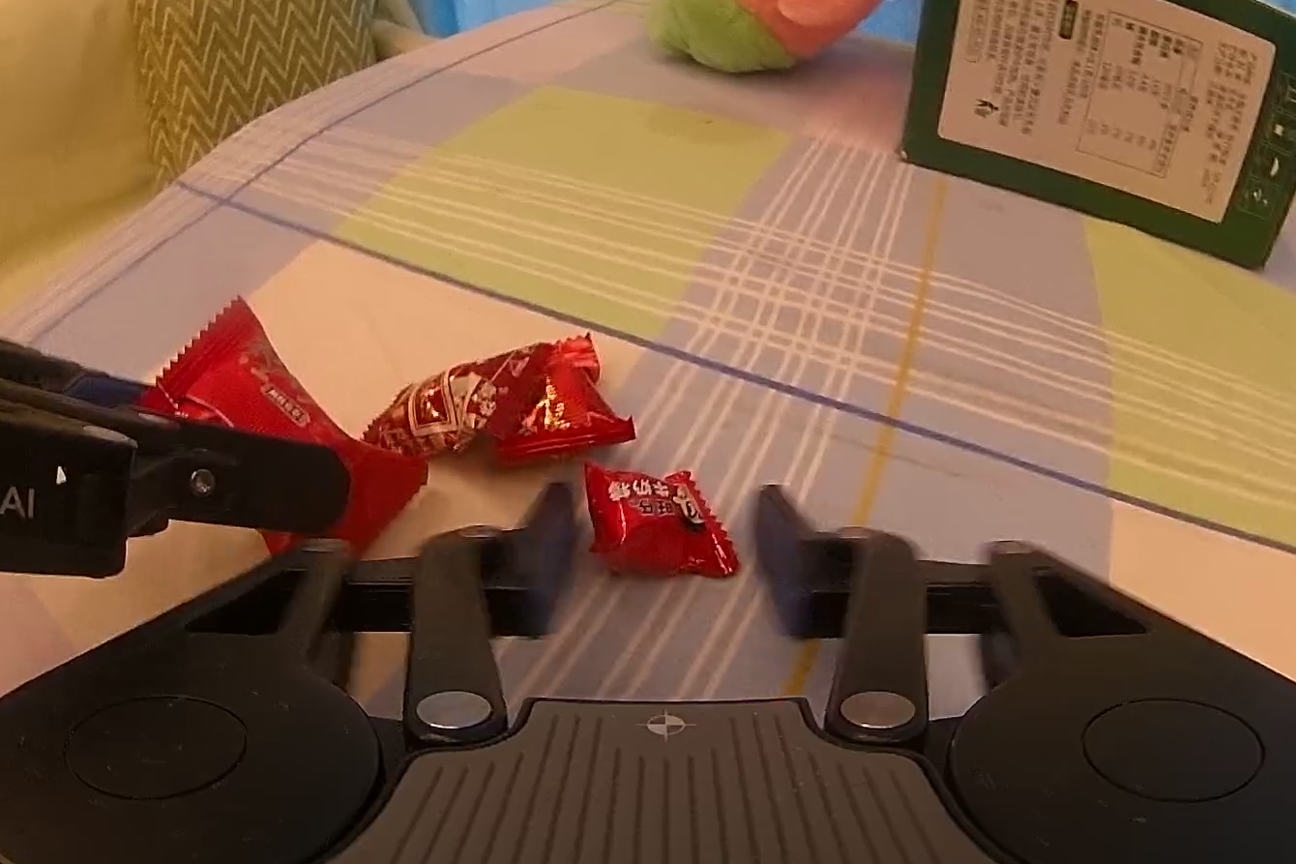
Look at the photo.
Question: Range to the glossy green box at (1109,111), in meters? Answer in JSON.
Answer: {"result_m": 0.276}

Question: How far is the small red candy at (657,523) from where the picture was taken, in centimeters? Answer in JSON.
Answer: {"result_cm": 15.4}

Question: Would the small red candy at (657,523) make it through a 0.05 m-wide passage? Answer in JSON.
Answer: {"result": true}

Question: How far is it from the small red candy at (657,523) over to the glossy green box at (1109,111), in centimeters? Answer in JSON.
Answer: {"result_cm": 27.7}

